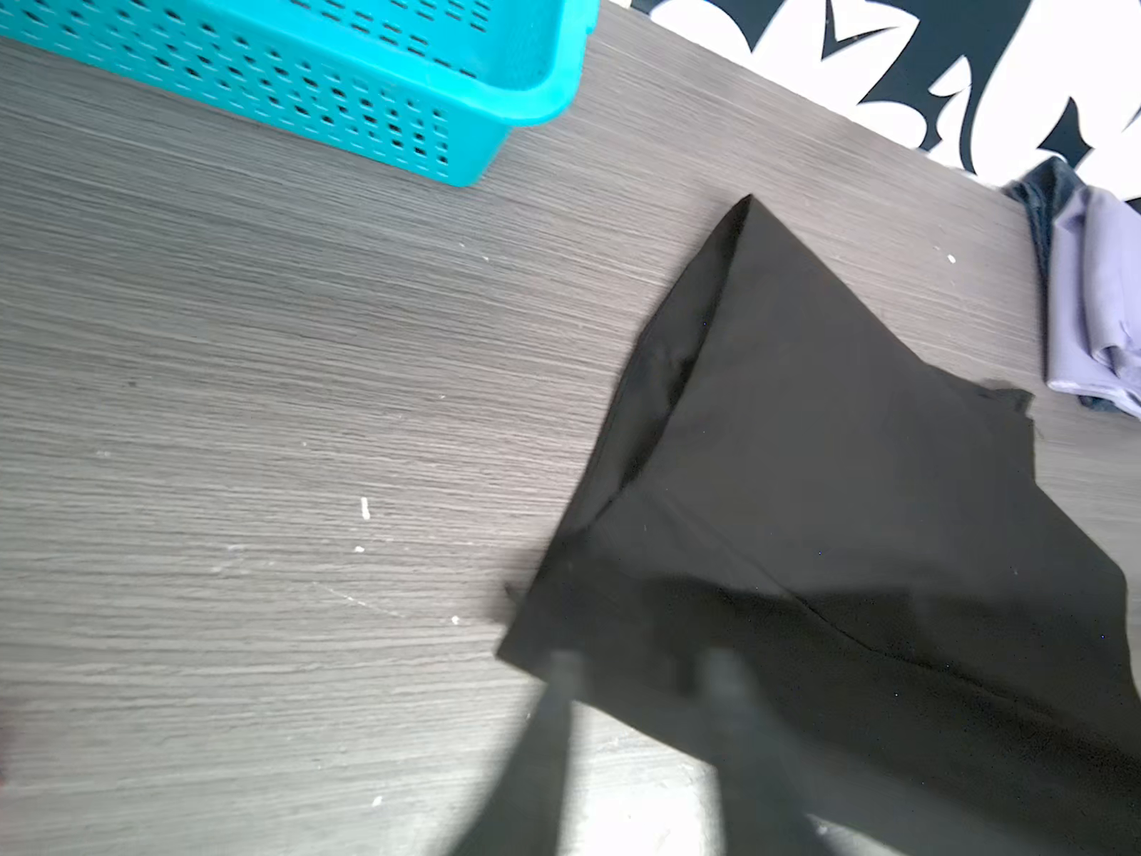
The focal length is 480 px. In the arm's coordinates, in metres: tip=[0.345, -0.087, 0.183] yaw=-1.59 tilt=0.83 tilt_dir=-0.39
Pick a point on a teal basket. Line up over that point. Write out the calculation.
Teal basket: at (407, 81)
Where the gripper would land: (503, 613)
Offset right in the picture ≈ -0.065 m
Offset up in the picture ≈ 0.185 m
Picture right, in the arm's axes = (cos(yaw), sin(yaw)) = (cos(-1.59), sin(-1.59)) = (-0.019, -1.000)
Picture up, in the arm's axes = (-sin(yaw), cos(yaw)) = (1.000, -0.019)
Move = offset right × picture right + offset up × picture up = -0.065 × (-0.019, -1.000) + 0.185 × (1.000, -0.019) = (0.186, 0.061) m
New position = tip + move = (0.345, -0.087) + (0.186, 0.061) = (0.531, -0.026) m
Length of the move = √(0.186² + 0.061²) = 0.196 m
Lined up before the move (within 0.02 m)? 0.196 ≥ 0.02, so no
